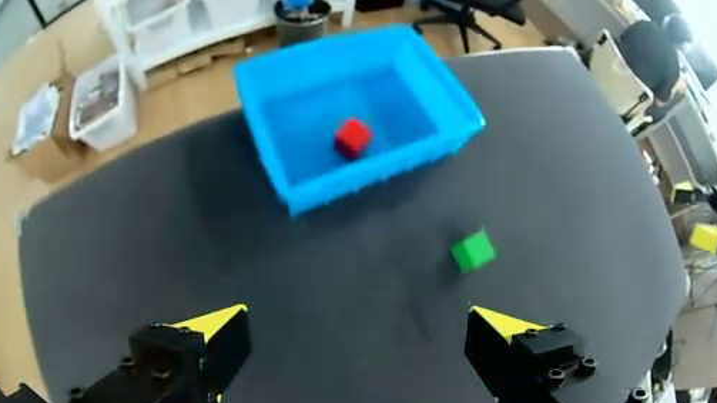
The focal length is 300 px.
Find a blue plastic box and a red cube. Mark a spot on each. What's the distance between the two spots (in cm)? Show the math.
Blue plastic box: at (381, 79), depth: about 38.5 cm
Red cube: at (352, 137), depth: about 31.3 cm
Difference across the image: about 10.5 cm
Depth difference = 38.5 - 31.3 = 7.2 cm
Straight-line distance = sqrt(difference across the image^2 + depth difference^2) = sqrt(10.5^2 + 7.2^2) = 12.7 cm
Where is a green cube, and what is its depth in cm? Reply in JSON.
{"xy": [473, 251], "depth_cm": 29.1}
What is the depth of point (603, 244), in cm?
36.0
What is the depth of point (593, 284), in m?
0.332
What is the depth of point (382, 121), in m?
0.362
